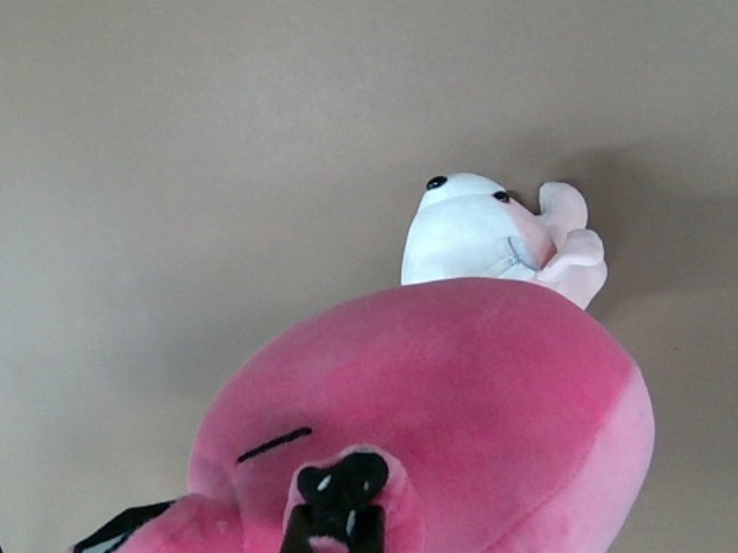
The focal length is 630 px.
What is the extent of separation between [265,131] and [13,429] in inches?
33.64

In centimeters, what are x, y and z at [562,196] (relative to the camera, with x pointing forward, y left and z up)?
(48.4, -14.8, 6.1)

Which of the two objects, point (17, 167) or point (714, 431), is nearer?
point (714, 431)

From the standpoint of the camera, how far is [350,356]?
0.199m

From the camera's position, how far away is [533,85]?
49.1cm

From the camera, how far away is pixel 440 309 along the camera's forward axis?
8.25 inches

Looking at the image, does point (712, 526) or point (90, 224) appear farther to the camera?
point (90, 224)

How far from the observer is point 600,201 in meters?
0.493

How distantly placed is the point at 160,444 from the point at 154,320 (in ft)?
0.689

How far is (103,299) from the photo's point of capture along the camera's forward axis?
859 millimetres

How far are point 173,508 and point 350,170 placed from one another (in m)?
0.457

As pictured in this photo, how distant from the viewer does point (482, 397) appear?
0.597 feet

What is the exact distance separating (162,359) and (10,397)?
0.450m

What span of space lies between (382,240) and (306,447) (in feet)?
1.421

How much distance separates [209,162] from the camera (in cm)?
68.2

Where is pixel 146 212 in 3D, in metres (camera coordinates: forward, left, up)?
(0.759, 0.265, 0.075)

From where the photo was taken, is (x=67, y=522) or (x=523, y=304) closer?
(x=523, y=304)

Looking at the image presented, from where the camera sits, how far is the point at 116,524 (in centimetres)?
17.9

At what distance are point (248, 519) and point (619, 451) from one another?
10.9cm

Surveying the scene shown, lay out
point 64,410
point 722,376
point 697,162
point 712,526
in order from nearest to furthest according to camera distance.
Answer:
point 697,162 → point 722,376 → point 712,526 → point 64,410

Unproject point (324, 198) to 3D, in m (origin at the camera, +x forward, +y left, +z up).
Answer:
(0.624, 0.044, 0.076)

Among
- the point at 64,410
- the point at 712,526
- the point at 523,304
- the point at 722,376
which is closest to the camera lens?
the point at 523,304

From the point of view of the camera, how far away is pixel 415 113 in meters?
0.547
